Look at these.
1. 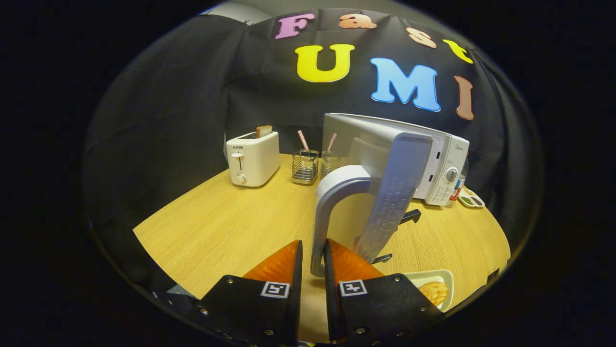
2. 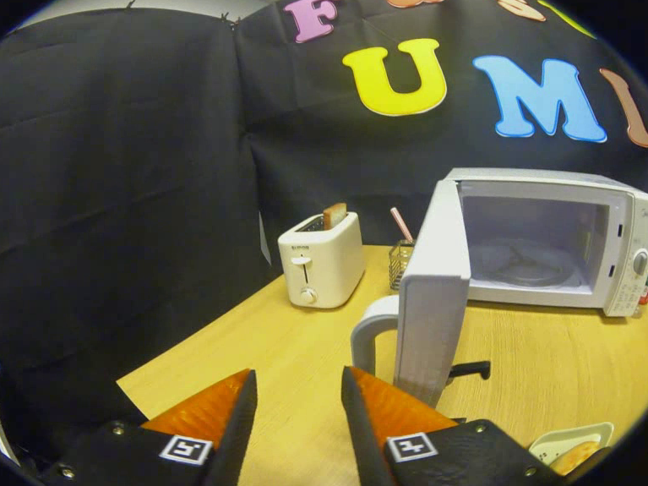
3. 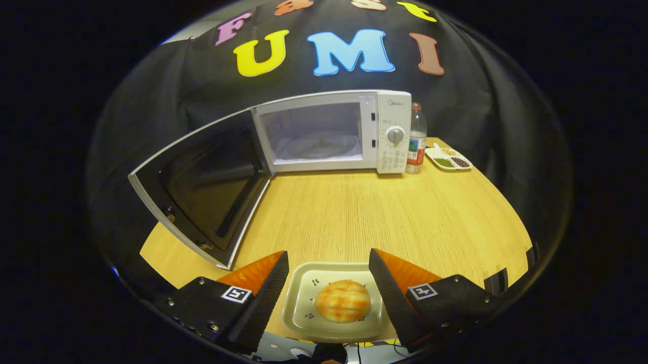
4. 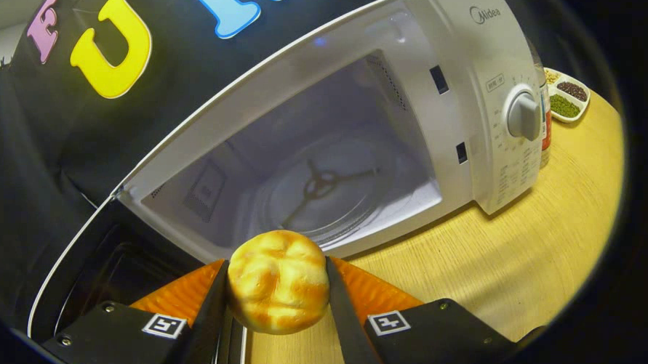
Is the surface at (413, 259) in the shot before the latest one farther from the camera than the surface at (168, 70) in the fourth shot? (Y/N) N
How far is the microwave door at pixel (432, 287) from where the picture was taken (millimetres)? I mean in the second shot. About 109 mm
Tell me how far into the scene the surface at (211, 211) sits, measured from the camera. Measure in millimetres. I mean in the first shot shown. About 339 mm
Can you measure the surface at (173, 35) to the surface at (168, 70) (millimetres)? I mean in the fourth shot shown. About 101 mm
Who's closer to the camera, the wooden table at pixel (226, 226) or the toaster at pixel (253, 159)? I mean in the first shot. The wooden table
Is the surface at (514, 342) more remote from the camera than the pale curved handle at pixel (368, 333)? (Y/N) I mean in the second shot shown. Y
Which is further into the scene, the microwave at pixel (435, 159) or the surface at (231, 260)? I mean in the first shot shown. The microwave at pixel (435, 159)
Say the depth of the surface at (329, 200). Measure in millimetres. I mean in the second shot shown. About 926 mm
